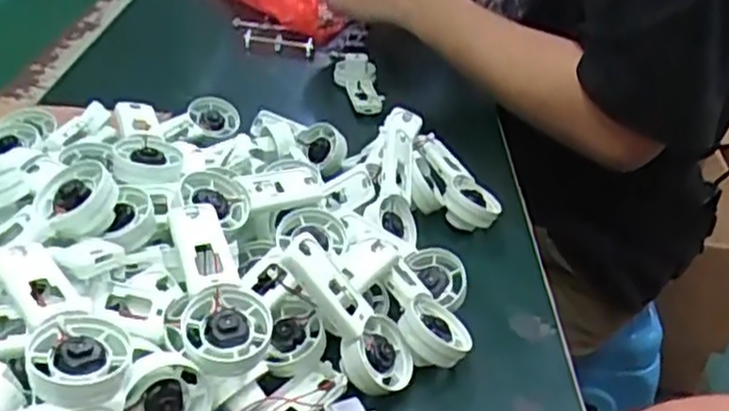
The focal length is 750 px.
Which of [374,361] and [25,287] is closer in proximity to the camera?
[25,287]

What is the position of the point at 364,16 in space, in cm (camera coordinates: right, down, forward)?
(0.1, -20.1, 79.3)

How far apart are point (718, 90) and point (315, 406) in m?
0.41

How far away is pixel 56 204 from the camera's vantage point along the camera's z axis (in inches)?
14.34

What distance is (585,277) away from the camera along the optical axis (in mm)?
757

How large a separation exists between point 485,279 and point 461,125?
0.28 meters

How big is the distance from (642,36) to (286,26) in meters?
0.37

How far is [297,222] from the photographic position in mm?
427

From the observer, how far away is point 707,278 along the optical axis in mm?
1222

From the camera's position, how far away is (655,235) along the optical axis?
0.79m

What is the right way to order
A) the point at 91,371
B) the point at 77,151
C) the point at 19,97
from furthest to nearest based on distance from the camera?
the point at 19,97
the point at 77,151
the point at 91,371

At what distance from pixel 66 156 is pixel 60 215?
10.6 centimetres

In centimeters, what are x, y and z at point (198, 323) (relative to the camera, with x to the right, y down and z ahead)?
(-7.5, 5.4, 33.7)

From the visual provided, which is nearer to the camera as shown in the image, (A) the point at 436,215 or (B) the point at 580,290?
(A) the point at 436,215

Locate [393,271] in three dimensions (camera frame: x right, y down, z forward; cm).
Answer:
(1.6, 3.7, 41.5)

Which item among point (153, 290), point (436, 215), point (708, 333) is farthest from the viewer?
point (708, 333)

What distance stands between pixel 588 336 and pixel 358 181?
0.42 m

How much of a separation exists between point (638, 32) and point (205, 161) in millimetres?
324

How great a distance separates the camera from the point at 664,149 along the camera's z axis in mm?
613

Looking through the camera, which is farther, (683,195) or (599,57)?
(683,195)

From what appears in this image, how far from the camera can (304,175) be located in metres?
0.44

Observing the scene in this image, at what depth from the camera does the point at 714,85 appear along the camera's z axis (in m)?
0.57

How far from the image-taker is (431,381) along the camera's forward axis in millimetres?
398
